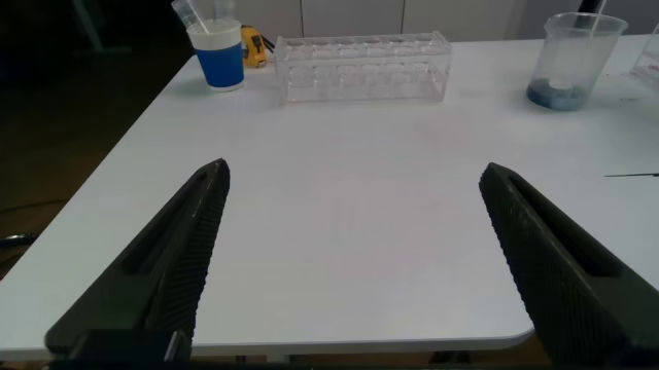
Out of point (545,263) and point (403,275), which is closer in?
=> Point (545,263)
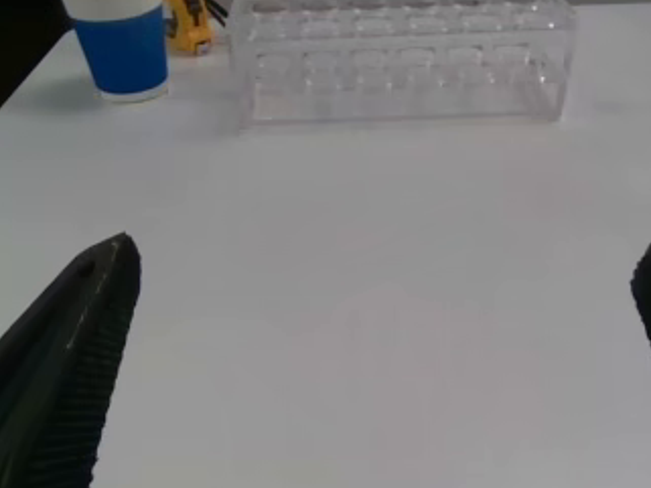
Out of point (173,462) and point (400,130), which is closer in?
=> Point (173,462)
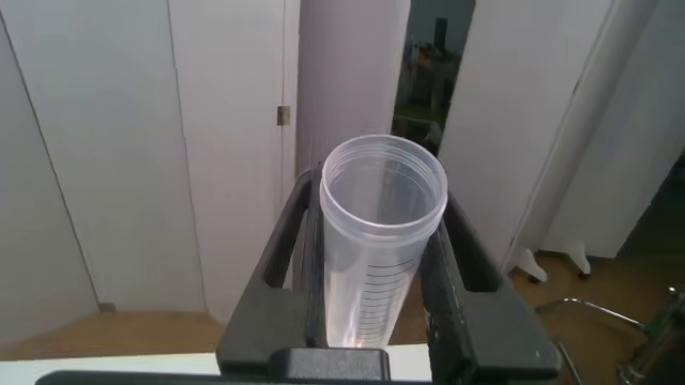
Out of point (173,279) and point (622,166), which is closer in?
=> Point (173,279)
